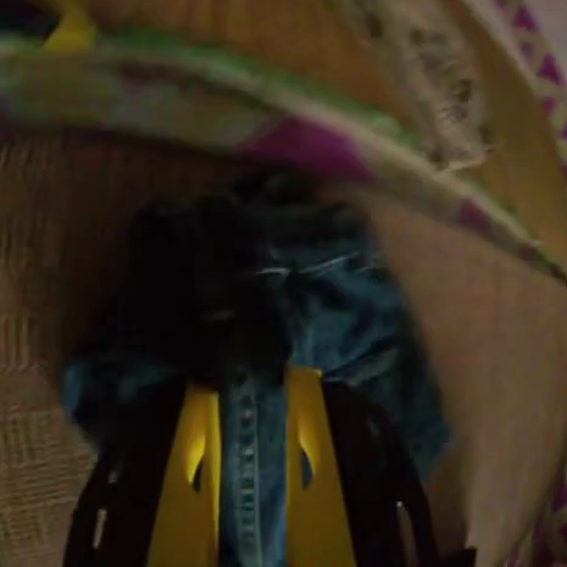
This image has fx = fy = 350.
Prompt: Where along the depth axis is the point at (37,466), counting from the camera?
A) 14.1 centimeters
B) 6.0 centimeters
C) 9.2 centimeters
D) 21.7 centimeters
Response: D)

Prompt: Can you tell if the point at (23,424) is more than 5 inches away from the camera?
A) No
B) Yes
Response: B)

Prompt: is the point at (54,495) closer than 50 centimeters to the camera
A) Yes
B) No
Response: A)

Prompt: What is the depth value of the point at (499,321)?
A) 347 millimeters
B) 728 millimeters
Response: B)

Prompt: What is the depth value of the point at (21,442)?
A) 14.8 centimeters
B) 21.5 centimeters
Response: B)

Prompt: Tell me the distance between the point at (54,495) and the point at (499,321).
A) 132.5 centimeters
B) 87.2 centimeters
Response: B)

